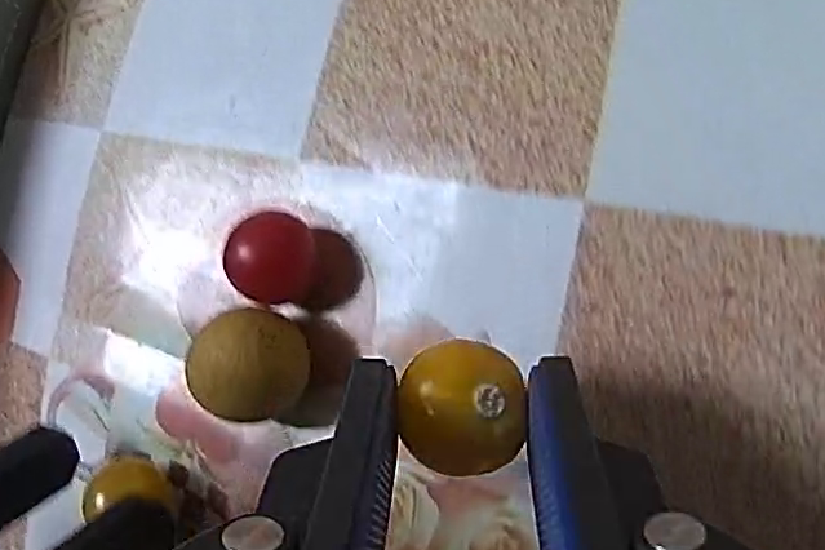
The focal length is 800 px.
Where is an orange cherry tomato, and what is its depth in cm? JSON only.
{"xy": [461, 406], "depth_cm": 11.7}
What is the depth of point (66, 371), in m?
0.19
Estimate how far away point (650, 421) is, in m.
0.14
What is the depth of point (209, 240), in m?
0.18
